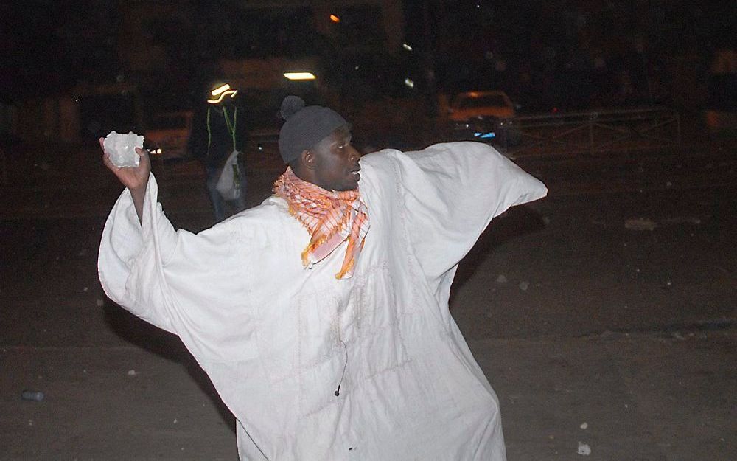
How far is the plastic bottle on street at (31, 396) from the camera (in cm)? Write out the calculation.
Edge pixels: (21, 395), (44, 396)
Real span ≈ 14.6 cm
Span in the image = √((44 − 21)² + (396 − 395)²) = 23 px
Focal length ≈ 850 px
Depth = focal length × real span ÷ span in the image = 850 × 14.6 ÷ 23 = 539.6 cm
